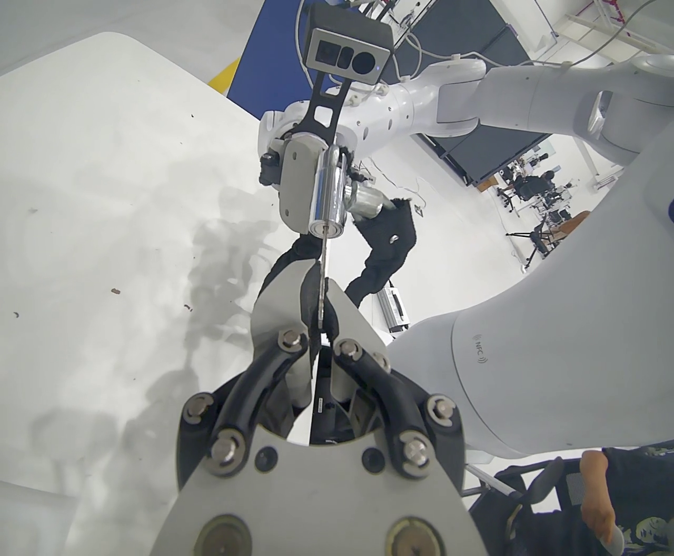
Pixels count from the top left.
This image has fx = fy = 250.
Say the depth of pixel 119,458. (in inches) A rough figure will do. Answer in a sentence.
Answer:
From where the picture was taken, pixel 119,458 is about 9 inches away.
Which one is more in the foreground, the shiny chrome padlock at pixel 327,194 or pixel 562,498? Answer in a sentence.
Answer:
Between the shiny chrome padlock at pixel 327,194 and pixel 562,498, the one closer to the camera is the shiny chrome padlock at pixel 327,194.
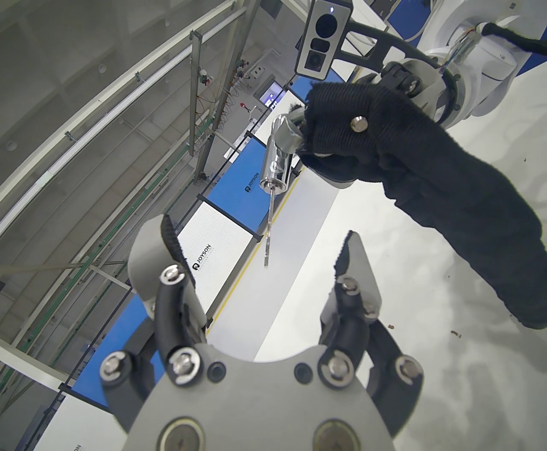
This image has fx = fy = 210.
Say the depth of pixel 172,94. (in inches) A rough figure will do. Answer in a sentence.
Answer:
From where the picture was taken, pixel 172,94 is about 199 inches away.
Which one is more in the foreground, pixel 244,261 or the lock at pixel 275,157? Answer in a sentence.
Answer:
Between pixel 244,261 and the lock at pixel 275,157, the one closer to the camera is the lock at pixel 275,157.
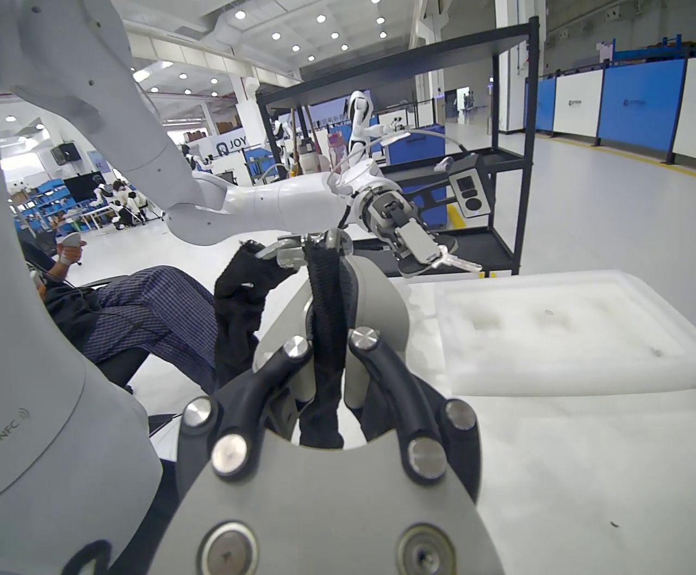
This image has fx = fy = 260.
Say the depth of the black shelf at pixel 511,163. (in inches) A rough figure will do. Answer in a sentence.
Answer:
From where the picture was taken, the black shelf at pixel 511,163 is about 29 inches away.
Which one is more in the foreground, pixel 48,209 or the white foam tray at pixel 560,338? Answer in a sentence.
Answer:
Between pixel 48,209 and the white foam tray at pixel 560,338, the one closer to the camera is the white foam tray at pixel 560,338.
